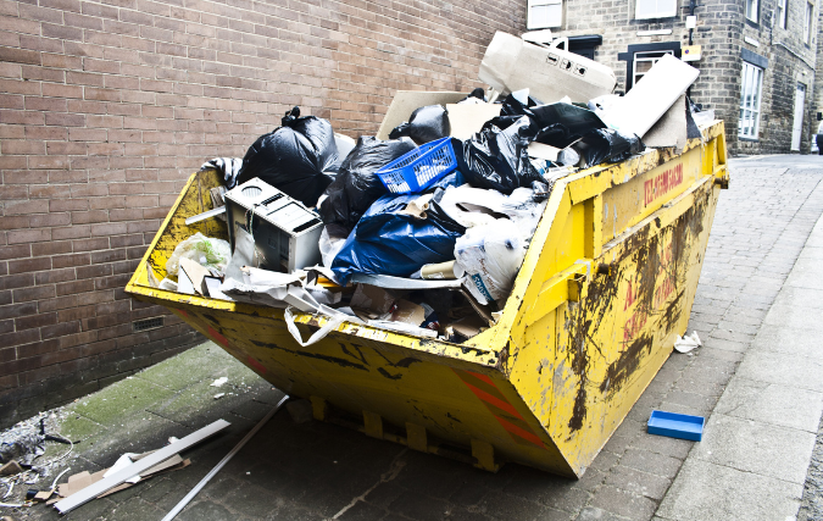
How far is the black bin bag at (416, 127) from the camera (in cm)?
321.9
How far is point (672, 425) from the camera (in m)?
2.906
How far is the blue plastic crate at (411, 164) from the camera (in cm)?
243.9
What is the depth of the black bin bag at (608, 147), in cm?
254.1
